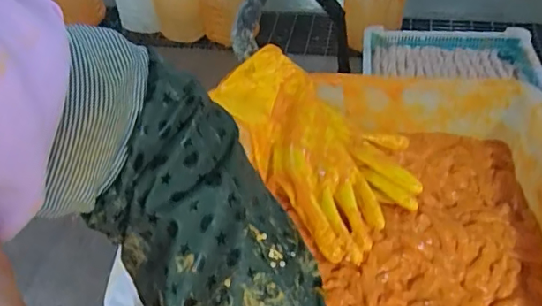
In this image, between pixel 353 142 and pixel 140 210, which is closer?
pixel 140 210

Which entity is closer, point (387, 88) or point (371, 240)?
point (371, 240)

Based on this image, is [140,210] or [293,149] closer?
[140,210]

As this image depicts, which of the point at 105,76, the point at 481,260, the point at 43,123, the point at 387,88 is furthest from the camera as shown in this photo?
the point at 387,88

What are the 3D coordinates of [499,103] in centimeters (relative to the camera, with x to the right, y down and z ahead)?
(33.1, -7.1, 78.8)

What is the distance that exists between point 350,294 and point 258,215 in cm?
30.5

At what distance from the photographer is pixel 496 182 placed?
2.386ft

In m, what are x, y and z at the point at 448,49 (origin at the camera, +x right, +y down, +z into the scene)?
(0.557, -0.322, 1.703)

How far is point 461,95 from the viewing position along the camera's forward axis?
31.50 inches

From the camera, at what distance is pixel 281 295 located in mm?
319

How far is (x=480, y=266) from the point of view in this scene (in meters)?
0.612

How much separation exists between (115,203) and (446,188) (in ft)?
1.650

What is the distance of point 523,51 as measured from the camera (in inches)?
65.45

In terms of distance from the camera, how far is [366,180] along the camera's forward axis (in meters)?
0.681

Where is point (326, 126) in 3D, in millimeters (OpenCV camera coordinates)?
(76, -37, 752)

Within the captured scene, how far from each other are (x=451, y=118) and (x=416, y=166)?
109mm

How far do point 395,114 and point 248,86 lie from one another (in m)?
0.221

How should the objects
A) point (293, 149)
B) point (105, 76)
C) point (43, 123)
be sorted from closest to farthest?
point (43, 123) → point (105, 76) → point (293, 149)

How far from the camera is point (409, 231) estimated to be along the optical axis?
0.644 m

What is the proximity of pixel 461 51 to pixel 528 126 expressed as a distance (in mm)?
1021

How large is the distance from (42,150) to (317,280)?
18.3 centimetres

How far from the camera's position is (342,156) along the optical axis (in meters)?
0.683

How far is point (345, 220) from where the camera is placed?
0.647 meters
